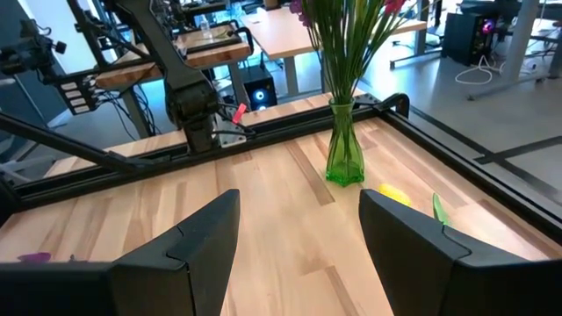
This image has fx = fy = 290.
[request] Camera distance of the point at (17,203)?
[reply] roughly 51 cm
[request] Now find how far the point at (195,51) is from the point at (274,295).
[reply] roughly 146 cm
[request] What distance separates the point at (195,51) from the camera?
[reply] roughly 151 cm
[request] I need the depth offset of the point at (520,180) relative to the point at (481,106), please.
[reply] roughly -72 cm
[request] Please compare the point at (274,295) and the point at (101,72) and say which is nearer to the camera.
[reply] the point at (274,295)
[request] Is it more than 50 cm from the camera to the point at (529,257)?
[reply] no
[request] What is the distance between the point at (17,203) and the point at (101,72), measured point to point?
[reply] roughly 114 cm
